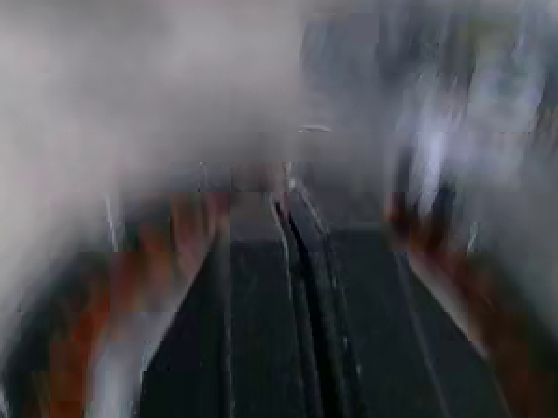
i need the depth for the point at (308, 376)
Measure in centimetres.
The depth is 6.6 cm.
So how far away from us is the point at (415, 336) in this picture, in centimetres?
That's 6.8 cm.
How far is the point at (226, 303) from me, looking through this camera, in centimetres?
I'd estimate 7.0 cm.
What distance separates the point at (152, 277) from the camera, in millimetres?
Estimated at 130 mm.
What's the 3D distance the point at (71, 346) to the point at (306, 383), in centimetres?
Looks like 6.8 cm.
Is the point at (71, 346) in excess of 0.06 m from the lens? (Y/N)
Y
